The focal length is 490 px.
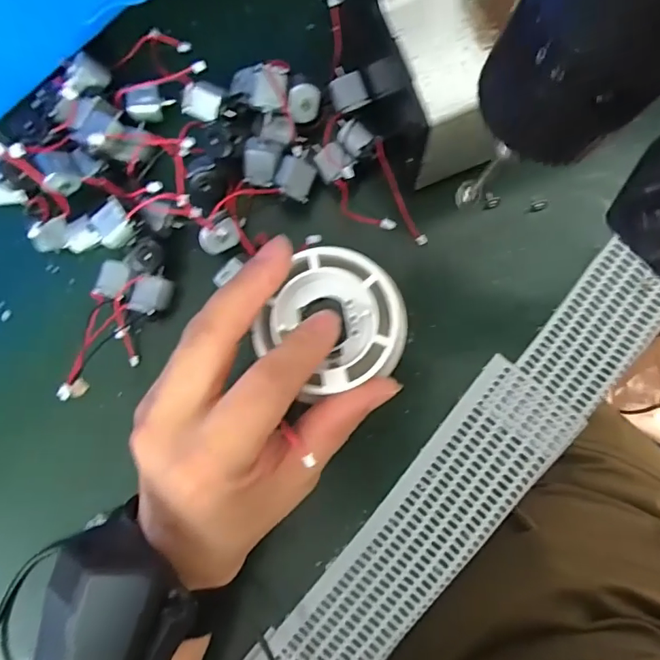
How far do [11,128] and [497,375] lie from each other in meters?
0.28

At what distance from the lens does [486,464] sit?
253 millimetres

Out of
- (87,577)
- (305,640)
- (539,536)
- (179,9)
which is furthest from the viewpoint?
(539,536)

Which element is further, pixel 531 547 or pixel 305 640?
pixel 531 547

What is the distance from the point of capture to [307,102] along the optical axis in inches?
10.11

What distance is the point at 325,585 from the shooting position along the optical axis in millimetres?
254

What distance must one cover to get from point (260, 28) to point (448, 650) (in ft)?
1.23

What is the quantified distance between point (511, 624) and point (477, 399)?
0.13 m

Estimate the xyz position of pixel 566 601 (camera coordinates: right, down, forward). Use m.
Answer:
(0.134, 0.154, 0.278)

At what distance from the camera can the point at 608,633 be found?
0.27 metres

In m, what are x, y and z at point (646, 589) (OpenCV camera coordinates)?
(0.182, 0.149, 0.282)

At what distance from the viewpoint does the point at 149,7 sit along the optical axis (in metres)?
0.28

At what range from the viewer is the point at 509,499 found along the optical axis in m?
0.25

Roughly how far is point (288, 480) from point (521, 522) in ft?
0.70

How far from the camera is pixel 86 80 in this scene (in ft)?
0.85

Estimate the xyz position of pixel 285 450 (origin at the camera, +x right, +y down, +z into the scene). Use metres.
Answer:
(-0.016, 0.044, 0.182)

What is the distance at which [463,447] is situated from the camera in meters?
0.26

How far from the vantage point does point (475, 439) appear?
0.26 metres

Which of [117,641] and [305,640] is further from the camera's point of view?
[305,640]

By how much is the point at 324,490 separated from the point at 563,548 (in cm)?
15.2

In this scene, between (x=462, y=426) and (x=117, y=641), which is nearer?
(x=117, y=641)

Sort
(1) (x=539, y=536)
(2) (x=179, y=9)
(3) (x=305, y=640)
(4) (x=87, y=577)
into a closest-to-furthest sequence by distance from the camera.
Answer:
(4) (x=87, y=577), (3) (x=305, y=640), (2) (x=179, y=9), (1) (x=539, y=536)
